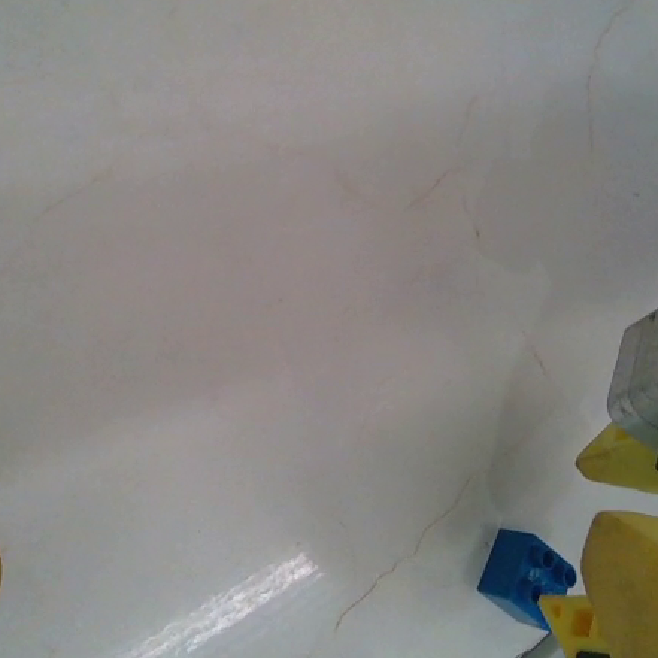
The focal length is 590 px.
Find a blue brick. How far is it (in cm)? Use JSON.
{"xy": [525, 572], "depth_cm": 25.7}
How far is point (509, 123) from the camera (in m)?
0.333
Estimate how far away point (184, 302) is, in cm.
22.3
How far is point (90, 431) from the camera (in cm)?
19.9
